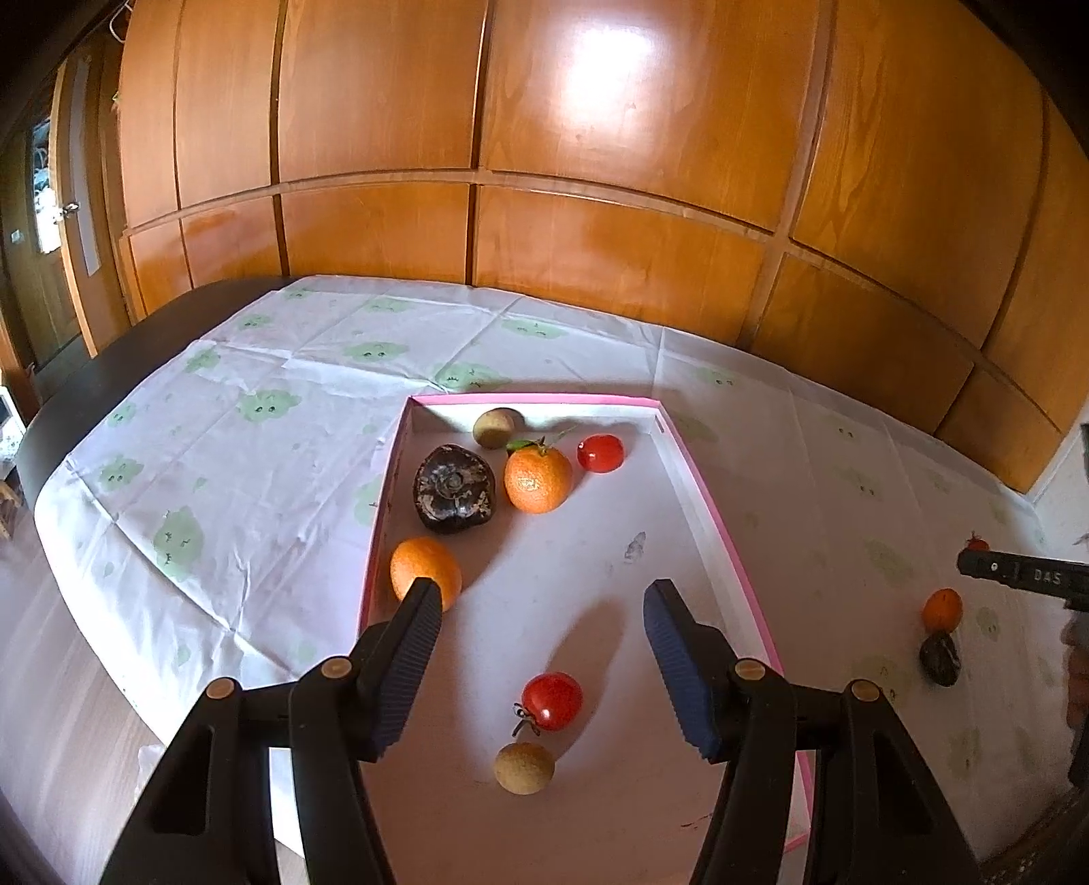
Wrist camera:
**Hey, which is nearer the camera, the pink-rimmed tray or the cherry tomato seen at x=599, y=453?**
The pink-rimmed tray

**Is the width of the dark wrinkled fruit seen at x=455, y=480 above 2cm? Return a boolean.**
True

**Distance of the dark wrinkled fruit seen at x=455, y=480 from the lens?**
23.2cm

